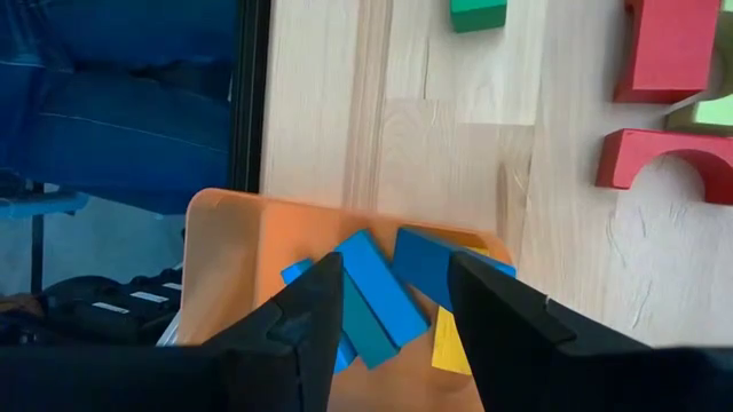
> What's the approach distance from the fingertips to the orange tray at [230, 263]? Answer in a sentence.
The axial distance from the jaws to the orange tray at [230, 263] is 13.9 cm.
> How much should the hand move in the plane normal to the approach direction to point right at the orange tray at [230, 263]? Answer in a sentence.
To line the gripper up with the orange tray at [230, 263] in its own frame, it should move 10.7 cm to the left and 7.6 cm down.
